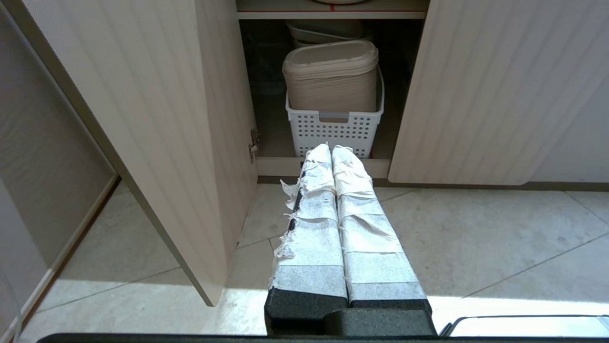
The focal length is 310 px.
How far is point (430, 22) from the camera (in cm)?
59.9
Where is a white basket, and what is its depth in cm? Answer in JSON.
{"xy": [345, 129], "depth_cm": 85.0}
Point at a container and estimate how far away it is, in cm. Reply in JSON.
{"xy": [329, 69], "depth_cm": 75.0}
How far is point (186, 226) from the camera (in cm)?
50.0
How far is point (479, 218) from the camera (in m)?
0.892
